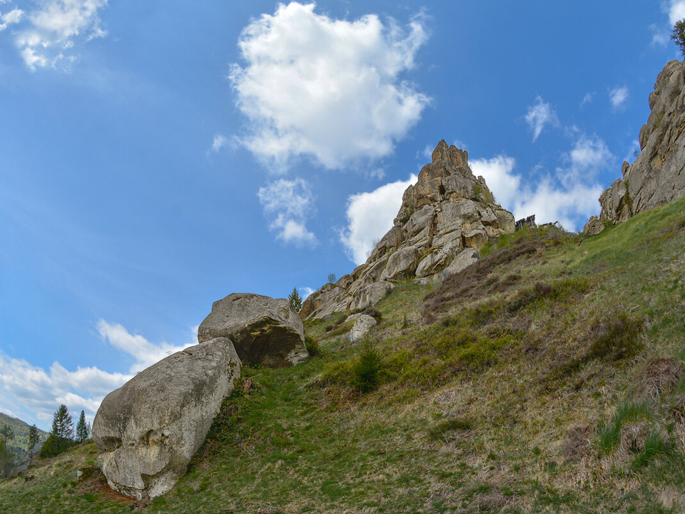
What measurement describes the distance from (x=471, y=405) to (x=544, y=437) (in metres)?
4.40

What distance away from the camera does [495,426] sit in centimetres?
1264

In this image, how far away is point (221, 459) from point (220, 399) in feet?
11.0

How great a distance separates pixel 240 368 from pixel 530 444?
678 inches

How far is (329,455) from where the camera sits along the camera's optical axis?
15.1 m

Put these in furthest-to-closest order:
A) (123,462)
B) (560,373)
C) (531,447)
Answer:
(123,462) > (560,373) > (531,447)

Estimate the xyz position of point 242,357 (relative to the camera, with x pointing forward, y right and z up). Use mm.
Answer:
(27425, -7428, -7493)

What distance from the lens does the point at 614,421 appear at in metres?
9.35

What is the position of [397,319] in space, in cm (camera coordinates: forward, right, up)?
(3911, 600, -668)

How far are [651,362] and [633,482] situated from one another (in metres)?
5.20

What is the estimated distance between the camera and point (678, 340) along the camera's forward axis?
11.4 metres

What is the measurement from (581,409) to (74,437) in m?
100

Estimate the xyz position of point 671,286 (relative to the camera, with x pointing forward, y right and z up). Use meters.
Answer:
(15.00, 13.95, -1.24)

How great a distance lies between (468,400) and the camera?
15.5m

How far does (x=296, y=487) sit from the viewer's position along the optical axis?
510 inches

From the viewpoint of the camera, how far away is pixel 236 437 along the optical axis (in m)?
18.1

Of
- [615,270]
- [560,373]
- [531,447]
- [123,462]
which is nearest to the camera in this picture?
[531,447]

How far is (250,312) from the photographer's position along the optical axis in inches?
1098

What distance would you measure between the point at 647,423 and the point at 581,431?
69.7 inches

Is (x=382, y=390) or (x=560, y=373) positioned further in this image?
(x=382, y=390)

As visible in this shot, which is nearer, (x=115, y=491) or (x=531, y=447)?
(x=531, y=447)

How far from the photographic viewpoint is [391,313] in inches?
1781

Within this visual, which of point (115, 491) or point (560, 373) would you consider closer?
point (560, 373)
